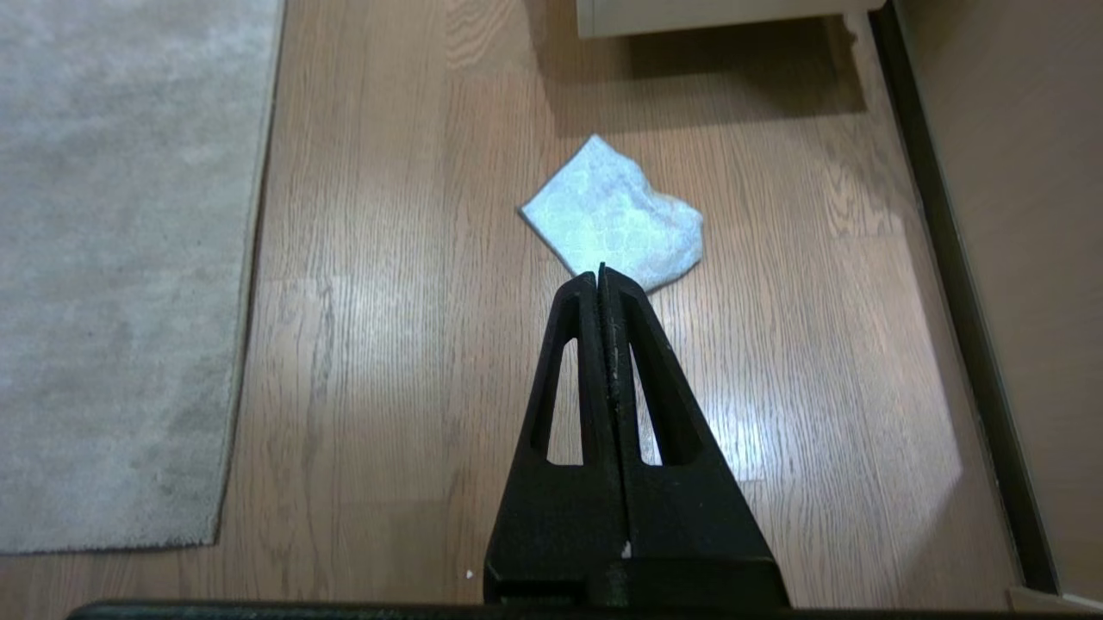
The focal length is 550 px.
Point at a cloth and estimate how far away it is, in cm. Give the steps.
Pixel: (599, 216)
Endpoints: (560, 169), (673, 280)
Size in pixels = √((673 - 560)² + (280 - 169)²) = 158 px
Actual size ≈ 21.7 cm
Distance from the camera = focal length · actual size / size in pixels = 550 · 21.7 / 158 = 75.5 cm
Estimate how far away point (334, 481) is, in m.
0.678
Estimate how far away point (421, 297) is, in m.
0.740
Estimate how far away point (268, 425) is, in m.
0.707
